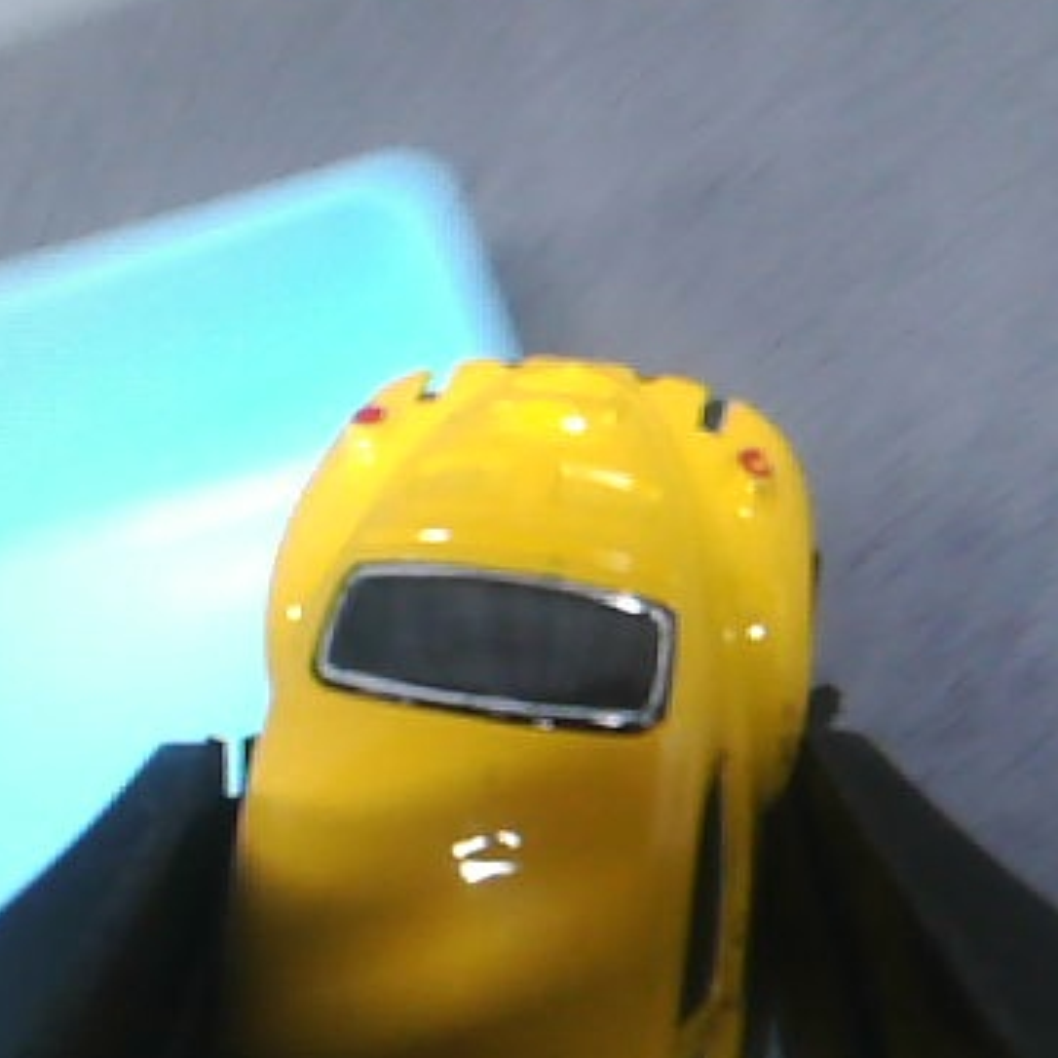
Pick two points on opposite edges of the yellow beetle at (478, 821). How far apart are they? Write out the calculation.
Actual size ≈ 3.9 cm
Edge pixels: (249, 796), (752, 851)
Apparent size = √((752 - 249)² + (851 - 796)²) = 506 px
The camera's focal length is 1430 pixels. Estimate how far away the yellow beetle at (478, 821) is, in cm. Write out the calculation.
Distance from the camera = focal length × actual size / apparent size = 1430 × 3.9 / 506 = 11.0 cm
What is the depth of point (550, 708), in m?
0.100
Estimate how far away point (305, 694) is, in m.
0.104
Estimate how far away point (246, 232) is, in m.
0.290
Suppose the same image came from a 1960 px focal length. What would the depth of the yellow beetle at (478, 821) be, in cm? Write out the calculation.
Distance from the camera = focal length × actual size / apparent size = 1960 × 3.9 / 506 = 15.1 cm
